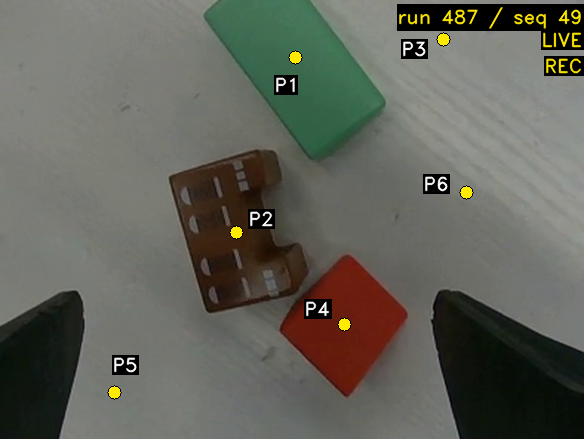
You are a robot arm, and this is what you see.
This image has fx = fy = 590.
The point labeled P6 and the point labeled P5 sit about 5.6in from each other.
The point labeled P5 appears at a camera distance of 8.4in.
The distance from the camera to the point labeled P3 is 7.2in.
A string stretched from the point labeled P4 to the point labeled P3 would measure 3.7in.
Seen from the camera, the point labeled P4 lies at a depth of 7.2in.
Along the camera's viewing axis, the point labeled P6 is 7.4in out.
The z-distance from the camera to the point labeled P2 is 6.8in.
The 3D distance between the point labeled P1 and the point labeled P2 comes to 2.2in.
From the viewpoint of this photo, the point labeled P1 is 7.0in away.
